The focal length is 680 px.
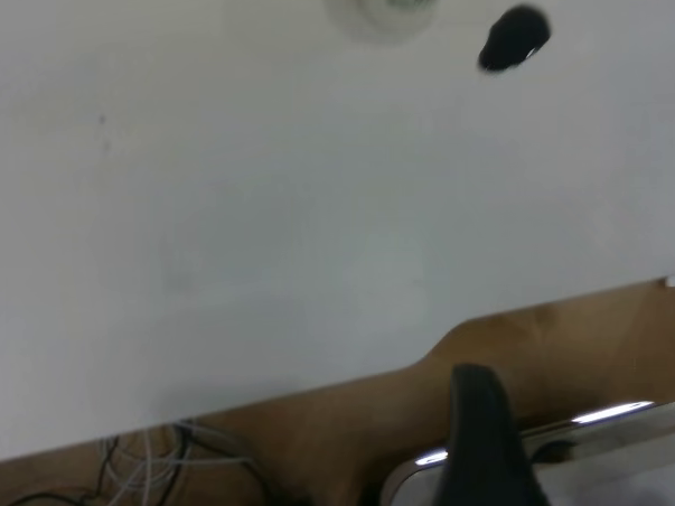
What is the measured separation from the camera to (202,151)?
0.513m

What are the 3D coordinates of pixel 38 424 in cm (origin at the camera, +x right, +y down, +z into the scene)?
(-20.3, 11.7, 47.5)

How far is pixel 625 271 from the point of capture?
0.519 m

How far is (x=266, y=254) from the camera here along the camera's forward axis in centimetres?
50.3

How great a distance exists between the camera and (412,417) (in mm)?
1279

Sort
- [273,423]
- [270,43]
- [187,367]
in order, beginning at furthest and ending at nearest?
[273,423], [270,43], [187,367]

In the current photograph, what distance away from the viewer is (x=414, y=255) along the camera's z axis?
1.675 feet

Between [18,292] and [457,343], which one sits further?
[457,343]

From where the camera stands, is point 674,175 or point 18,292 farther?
point 674,175

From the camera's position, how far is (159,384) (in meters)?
0.484

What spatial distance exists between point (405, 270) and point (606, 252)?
15.4 cm

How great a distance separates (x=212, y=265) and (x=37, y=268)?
0.120 metres

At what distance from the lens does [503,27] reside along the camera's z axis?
0.546 metres

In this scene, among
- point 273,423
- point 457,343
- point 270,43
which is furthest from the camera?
point 457,343

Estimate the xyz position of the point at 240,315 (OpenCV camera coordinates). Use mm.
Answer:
(-70, 45, 495)

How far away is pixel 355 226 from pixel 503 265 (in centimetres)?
11.5

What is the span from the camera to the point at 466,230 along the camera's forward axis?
1.694 feet

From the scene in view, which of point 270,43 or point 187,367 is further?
point 270,43

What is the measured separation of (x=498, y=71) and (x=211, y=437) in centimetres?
91.7

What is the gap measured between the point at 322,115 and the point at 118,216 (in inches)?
6.63

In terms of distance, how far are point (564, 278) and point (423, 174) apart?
0.433 ft

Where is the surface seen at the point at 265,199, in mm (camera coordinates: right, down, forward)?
(-53, -40, 510)

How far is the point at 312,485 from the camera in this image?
1246 mm
